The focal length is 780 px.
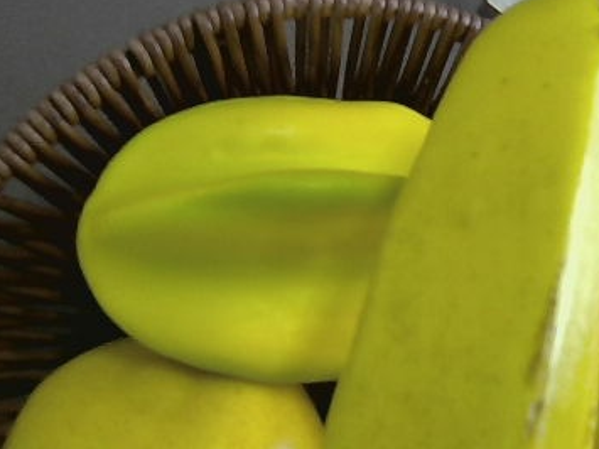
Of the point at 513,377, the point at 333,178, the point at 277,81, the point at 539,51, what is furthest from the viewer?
the point at 277,81

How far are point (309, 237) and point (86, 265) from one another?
5.1 centimetres

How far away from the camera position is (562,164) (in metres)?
0.113

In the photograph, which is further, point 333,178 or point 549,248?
point 333,178

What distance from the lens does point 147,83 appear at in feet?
0.647

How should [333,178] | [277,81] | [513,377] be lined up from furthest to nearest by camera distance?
1. [277,81]
2. [333,178]
3. [513,377]

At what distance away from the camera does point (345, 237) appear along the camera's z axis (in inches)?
6.73

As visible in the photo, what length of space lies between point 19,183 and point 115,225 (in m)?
0.033

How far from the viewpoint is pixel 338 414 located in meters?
0.117

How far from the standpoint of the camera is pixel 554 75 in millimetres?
121

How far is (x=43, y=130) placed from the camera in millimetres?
183

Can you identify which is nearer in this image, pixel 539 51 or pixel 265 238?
pixel 539 51

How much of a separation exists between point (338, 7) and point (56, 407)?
11.5 cm

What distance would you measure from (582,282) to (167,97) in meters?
0.123

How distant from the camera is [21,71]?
22.3 cm

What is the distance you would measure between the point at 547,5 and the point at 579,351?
61 mm

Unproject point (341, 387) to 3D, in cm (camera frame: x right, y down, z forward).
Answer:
(0.7, 2.5, 11.9)

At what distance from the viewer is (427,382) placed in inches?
4.24

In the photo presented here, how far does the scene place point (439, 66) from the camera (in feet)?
0.688

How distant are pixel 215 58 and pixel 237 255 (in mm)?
54

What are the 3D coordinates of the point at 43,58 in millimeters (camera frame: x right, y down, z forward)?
(-71, -46, 224)

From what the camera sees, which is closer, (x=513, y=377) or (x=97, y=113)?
(x=513, y=377)

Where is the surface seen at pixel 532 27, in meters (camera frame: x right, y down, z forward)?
(0.039, -0.033, 0.129)
